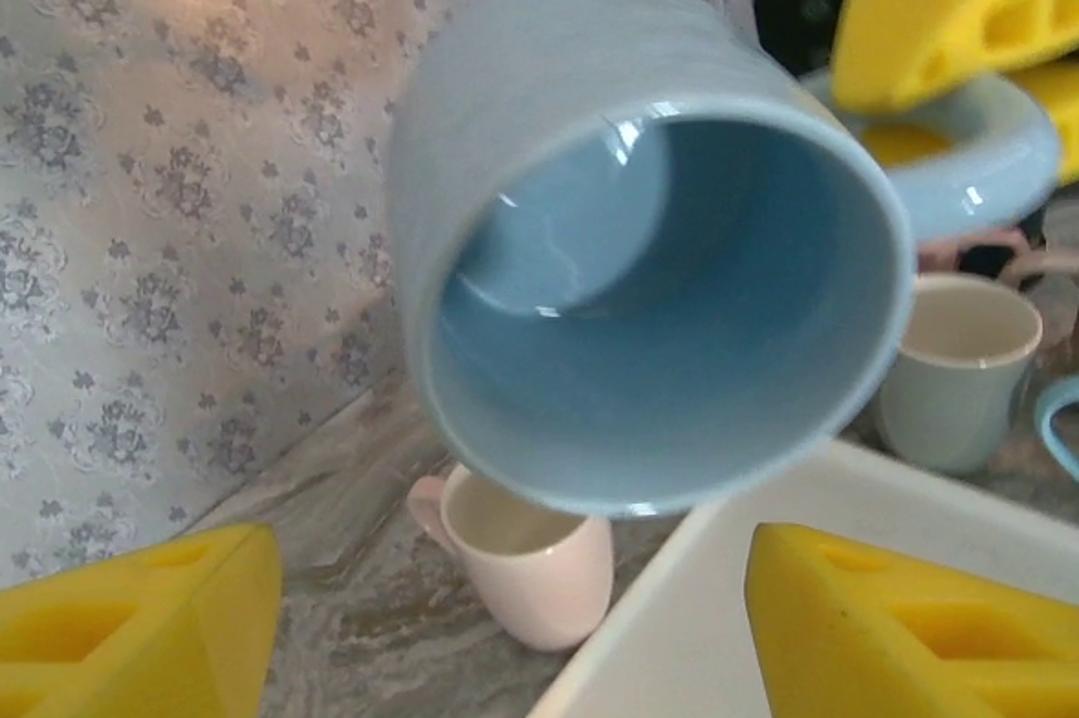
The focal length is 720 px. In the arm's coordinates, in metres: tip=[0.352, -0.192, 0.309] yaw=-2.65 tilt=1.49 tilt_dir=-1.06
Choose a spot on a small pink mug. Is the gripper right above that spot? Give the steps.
Small pink mug: pixel (521, 561)
Going straight down, the gripper lands: below the picture
Error right in the picture ≈ -0.041 m
Error up in the picture ≈ 0.156 m
Picture right, in the arm's axes = (cos(yaw), sin(yaw)) = (cos(-2.65), sin(-2.65)) = (-0.882, -0.472)
Picture up, in the arm's axes = (-sin(yaw), cos(yaw)) = (0.472, -0.882)
Move = error right × picture right + error up × picture up = -0.041 × (-0.882, -0.472) + 0.156 × (0.472, -0.882) = (0.110, -0.118) m
Target = tip + move = (0.352, -0.192) + (0.110, -0.118) = (0.462, -0.310) m
Distance to move = √(0.110² + (-0.118)²) = 0.161 m
Lined up (within 0.02 m)? 0.161 ≥ 0.02, so no
